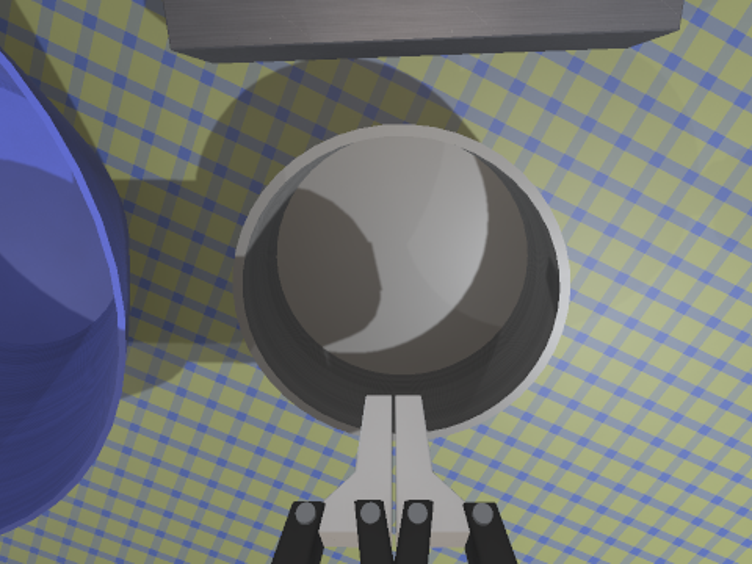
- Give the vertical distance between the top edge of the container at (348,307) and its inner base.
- 4 cm
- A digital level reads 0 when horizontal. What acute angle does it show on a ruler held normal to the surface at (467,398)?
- 0 degrees
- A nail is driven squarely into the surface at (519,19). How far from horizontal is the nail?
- 90 degrees
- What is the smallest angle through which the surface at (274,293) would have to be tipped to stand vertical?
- 1 degree
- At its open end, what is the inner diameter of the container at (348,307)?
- 11 cm
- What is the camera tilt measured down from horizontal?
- 71 degrees
